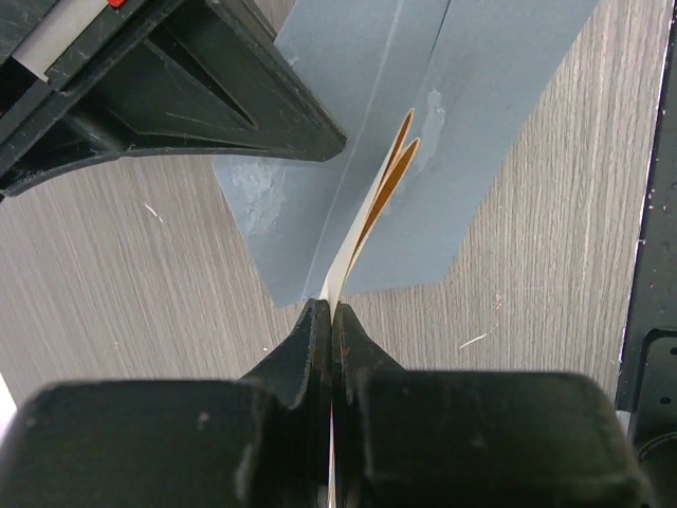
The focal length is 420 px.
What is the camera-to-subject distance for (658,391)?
0.289 metres

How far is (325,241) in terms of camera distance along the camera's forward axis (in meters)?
0.214

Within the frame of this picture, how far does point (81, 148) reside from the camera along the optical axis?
5.43 inches

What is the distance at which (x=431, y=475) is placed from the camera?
2.9 centimetres

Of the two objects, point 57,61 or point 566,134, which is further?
point 566,134

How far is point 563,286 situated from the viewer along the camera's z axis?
284mm

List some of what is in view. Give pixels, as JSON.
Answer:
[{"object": "letter", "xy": [389, 168]}, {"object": "envelope", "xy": [497, 115]}]

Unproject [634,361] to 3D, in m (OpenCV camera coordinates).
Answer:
(0.207, 0.074, 0.288)

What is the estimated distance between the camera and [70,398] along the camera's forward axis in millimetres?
32

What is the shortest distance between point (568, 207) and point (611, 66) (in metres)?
0.083

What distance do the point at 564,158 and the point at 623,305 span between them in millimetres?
109

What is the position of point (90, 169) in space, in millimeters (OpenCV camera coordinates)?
(-226, -78, 374)

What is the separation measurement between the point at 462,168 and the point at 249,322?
0.231 metres

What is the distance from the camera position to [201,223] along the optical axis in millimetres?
358

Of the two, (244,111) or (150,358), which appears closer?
(244,111)

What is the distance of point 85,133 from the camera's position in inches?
5.22

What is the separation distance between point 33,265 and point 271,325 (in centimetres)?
28.6

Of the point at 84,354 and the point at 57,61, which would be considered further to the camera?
the point at 84,354
